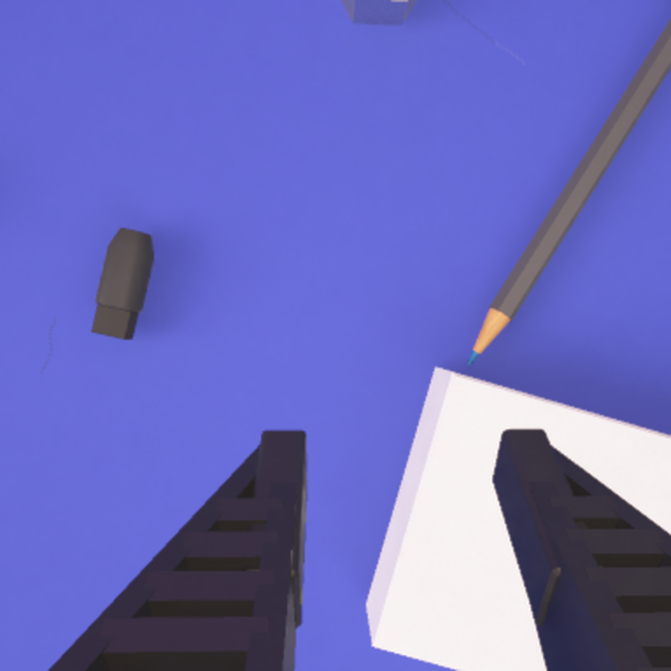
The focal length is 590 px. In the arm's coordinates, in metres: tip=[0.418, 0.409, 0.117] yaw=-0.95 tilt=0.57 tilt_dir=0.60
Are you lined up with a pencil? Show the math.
Pencil: at (591, 170)
Where the gripper would land: (360, 390)
Gap right in the image ≈ 0.069 m
Gap up in the image ≈ 0.065 m
Image right, in the arm's axes = (cos(yaw), sin(yaw)) = (cos(-0.95), sin(-0.95)) = (0.582, -0.813)
Image up, in the arm's axes = (-sin(yaw), cos(yaw)) = (0.813, 0.582)
Move = gap right × image right + gap up × image up = 0.069 × (0.582, -0.813) + 0.065 × (0.813, 0.582) = (0.093, -0.018) m
New position = tip + move = (0.418, 0.409) + (0.093, -0.018) = (0.511, 0.391) m
Length of the move = √(0.093² + (-0.018)²) = 0.095 m
Lined up (within 0.02 m)? 0.095 ≥ 0.02, so no
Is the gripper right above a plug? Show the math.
Plug: at (123, 284)
Where the gripper would land: (360, 390)
Gap right in the image ≈ -0.067 m
Gap up in the image ≈ 0.032 m
Image right, in the arm's axes = (cos(yaw), sin(yaw)) = (cos(-0.95), sin(-0.95)) = (0.582, -0.813)
Image up, in the arm's axes = (-sin(yaw), cos(yaw)) = (0.813, 0.582)
Move = gap right × image right + gap up × image up = -0.067 × (0.582, -0.813) + 0.032 × (0.813, 0.582) = (-0.013, 0.073) m
New position = tip + move = (0.418, 0.409) + (-0.013, 0.073) = (0.405, 0.482) m
Length of the move = √((-0.013)² + 0.073²) = 0.074 m
Lined up (within 0.02 m)? 0.074 ≥ 0.02, so no
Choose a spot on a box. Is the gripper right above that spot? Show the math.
Box: at (463, 540)
Where the gripper would land: (360, 390)
Gap right in the image ≈ 0.026 m
Gap up in the image ≈ -0.037 m
Image right, in the arm's axes = (cos(yaw), sin(yaw)) = (cos(-0.95), sin(-0.95)) = (0.582, -0.813)
Image up, in the arm's axes = (-sin(yaw), cos(yaw)) = (0.813, 0.582)
Move = gap right × image right + gap up × image up = 0.026 × (0.582, -0.813) + (-0.037) × (0.813, 0.582) = (-0.015, -0.043) m
New position = tip + move = (0.418, 0.409) + (-0.015, -0.043) = (0.403, 0.366) m
Length of the move = √((-0.015)² + (-0.043)²) = 0.046 m
Lined up (within 0.02 m)? 0.046 ≥ 0.02, so no
